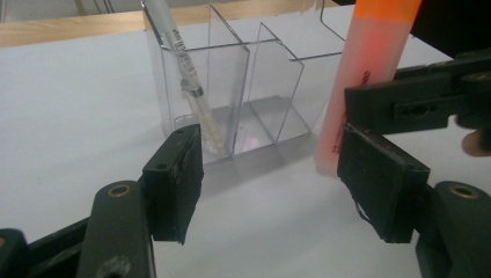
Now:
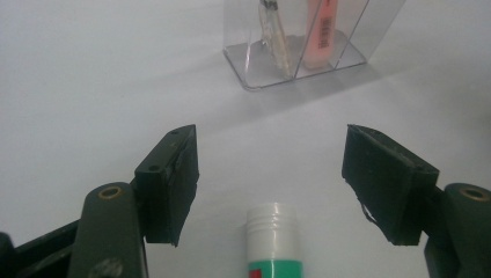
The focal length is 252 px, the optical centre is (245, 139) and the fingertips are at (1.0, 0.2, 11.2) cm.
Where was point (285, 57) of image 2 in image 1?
[216, 138]
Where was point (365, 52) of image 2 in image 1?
[309, 120]
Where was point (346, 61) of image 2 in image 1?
[288, 132]
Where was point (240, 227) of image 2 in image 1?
out of view
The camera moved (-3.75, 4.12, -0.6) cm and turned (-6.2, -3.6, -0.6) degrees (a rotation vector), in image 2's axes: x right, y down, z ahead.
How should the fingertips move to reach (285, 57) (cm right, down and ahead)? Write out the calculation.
In image 1: (216, 138)
Lens distortion: small
With the camera's turn undone = (216, 138) rotated by (6.2, 3.6, 0.6) degrees = (232, 110)
Parallax in x = 232 - 285 = -53 px
Pixels from centre = 232 - 245 = -13 px
Depth = (focal length * move right - pixels from centre * move ahead) / parallax = (252 * (-3.75) - (-13) * (-0.6)) / (-53) = (-945 - 7.8) / (-53) = -952.8 / (-53) = 18.0 cm
Right of the camera = (x - centre x) * depth / focal length = (285 - 245) * 18.0 / 252 = 2.9 cm
Down from the camera = (y - centre y) * depth / focal length = (57 - 139) * 18.0 / 252 = -5.9 cm
From the fingertips = (right, down, depth) - fingertips = (2.9, -5.9, 18.0) - (1.0, 0.2, 11.2) = (1.9, -6.1, 6.8) cm
Between the fingers? no
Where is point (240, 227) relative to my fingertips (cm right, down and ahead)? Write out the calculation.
In image 1: out of view, so can't triangulate
Depth: about 13.9 cm
Right of the camera = (x - centre x) * depth / focal length = (240 - 245) * 13.9 / 252 = -0.3 cm
Down from the camera = (y - centre y) * depth / focal length = (227 - 139) * 13.9 / 252 = 4.9 cm
From the fingertips = (right, down, depth) - fingertips = (-0.3, 4.9, 13.9) - (1.0, 0.2, 11.2) = (-1.3, 4.7, 2.7) cm
Between the fingers? no
